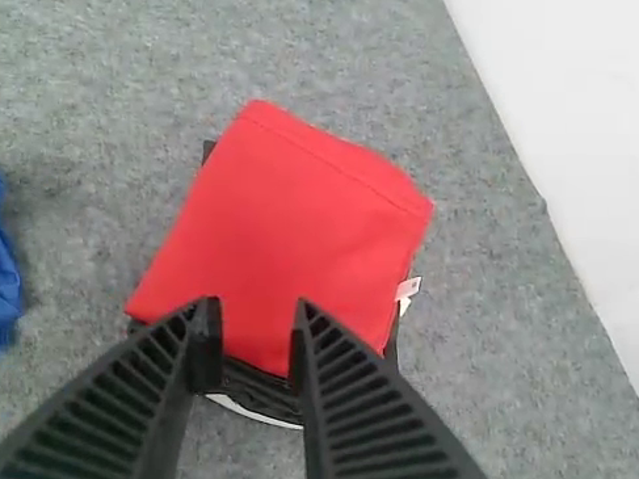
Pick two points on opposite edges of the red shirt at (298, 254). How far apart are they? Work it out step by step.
Real span ≈ 13.6 cm
Edge pixels: (185, 202), (396, 300)
Span in pixels = √((396 − 185)² + (300 − 202)²) = 233 px
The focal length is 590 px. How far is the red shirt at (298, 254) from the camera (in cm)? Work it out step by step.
Distance from the camera = focal length × real span / span in pixels = 590 × 13.6 / 233 = 34.4 cm
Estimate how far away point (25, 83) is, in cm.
40.5
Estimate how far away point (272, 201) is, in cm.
35.8
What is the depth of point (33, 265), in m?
0.351
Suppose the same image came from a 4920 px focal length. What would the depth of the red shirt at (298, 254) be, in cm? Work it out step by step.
Distance from the camera = focal length × real span / span in pixels = 4920 × 13.6 / 233 = 287.2 cm
